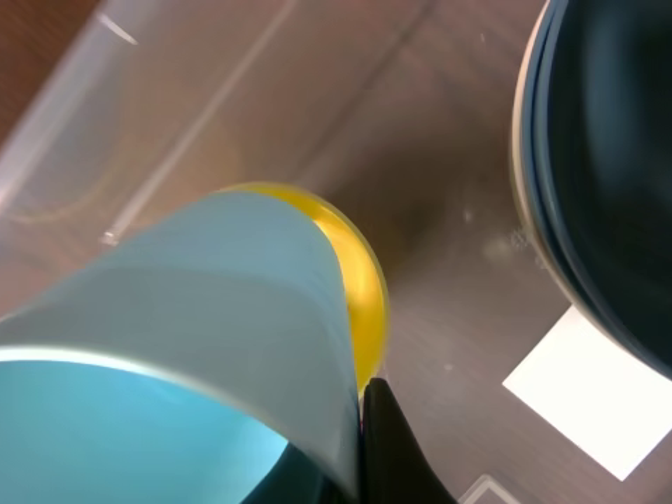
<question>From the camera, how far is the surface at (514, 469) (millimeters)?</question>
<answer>~218mm</answer>
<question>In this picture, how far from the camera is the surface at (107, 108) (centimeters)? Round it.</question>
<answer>~24cm</answer>
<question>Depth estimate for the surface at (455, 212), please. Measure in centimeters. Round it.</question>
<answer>~21cm</answer>
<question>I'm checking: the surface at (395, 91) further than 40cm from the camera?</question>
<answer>no</answer>
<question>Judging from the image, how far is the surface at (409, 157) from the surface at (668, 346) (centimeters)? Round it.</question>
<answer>~13cm</answer>
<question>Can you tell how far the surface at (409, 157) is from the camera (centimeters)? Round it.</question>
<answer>~22cm</answer>
